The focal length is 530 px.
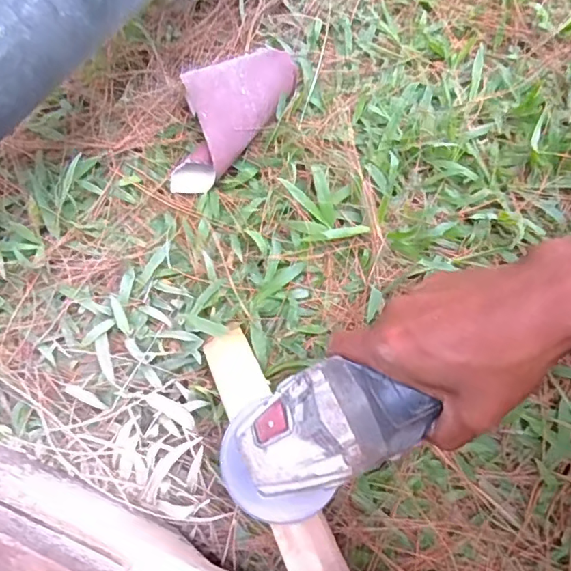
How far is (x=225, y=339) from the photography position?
458 mm

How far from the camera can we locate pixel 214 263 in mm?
485

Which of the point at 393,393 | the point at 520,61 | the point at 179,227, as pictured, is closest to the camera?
the point at 393,393

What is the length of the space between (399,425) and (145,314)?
0.255m

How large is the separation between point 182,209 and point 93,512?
0.270 metres

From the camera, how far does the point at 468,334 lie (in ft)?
0.927

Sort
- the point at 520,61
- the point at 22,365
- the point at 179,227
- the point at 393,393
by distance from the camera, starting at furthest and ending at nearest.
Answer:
the point at 520,61, the point at 179,227, the point at 22,365, the point at 393,393

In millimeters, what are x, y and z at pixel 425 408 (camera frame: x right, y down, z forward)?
(83, 73, 314)

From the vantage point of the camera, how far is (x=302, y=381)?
323 mm

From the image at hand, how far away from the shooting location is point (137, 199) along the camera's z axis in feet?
1.695

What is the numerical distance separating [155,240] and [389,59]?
0.315 metres

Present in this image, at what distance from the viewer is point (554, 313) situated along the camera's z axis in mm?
264

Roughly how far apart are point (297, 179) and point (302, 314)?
0.132 meters

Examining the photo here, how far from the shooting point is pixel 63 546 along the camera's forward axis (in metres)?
0.318

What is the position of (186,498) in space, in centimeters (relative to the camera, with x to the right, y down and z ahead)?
(-7.6, 16.3, 40.3)

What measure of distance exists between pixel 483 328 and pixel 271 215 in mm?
266

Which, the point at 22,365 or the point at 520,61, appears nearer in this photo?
the point at 22,365

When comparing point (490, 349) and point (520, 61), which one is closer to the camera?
point (490, 349)

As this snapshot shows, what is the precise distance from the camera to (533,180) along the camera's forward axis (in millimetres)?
518

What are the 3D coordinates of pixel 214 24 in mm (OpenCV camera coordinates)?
(-78, -289, 586)

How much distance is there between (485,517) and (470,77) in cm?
43.0

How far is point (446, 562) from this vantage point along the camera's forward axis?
0.392 meters

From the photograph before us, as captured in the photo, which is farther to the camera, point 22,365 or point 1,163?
point 1,163
